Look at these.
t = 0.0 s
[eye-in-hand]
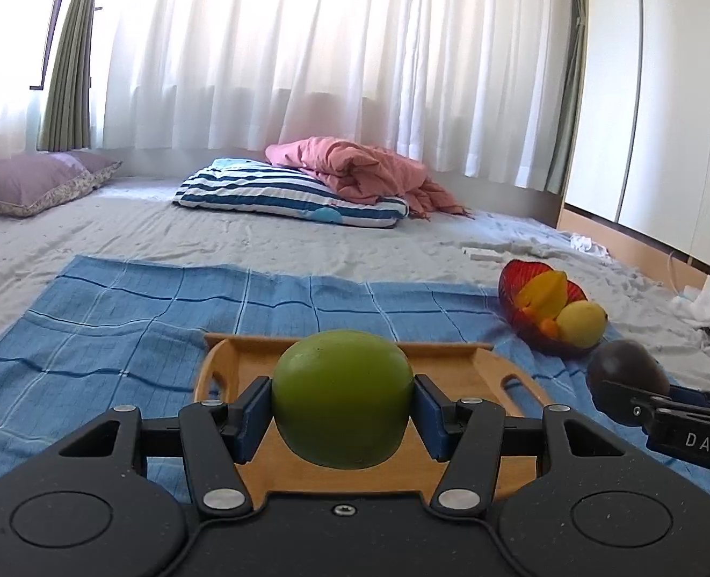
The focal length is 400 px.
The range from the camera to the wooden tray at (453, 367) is 484 mm.
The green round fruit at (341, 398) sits 124 mm from the camera.
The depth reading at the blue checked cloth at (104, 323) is 430 mm.
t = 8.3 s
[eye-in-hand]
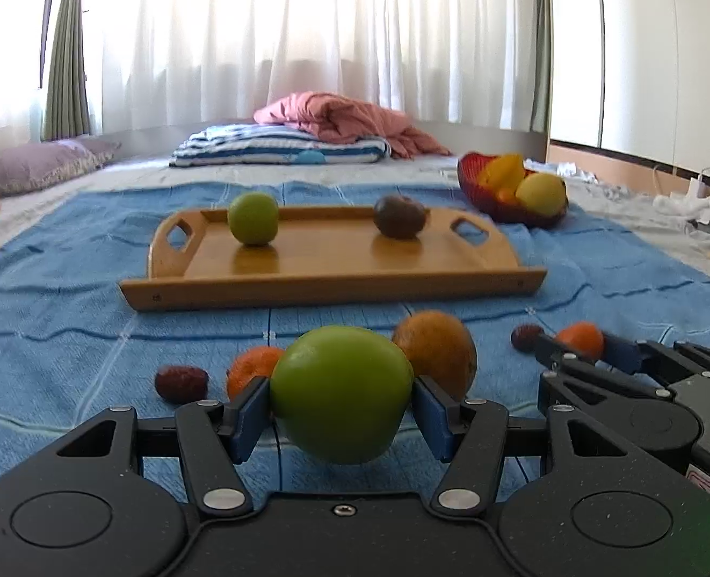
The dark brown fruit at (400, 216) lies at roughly 451 mm from the camera.
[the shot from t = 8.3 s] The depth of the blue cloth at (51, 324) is 254 mm.
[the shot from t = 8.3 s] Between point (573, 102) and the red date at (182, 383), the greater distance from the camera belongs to point (573, 102).
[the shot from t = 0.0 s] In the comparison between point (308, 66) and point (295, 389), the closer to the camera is point (295, 389).
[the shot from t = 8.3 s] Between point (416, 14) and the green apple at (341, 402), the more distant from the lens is point (416, 14).
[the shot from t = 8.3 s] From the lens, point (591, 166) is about 1374 mm away.
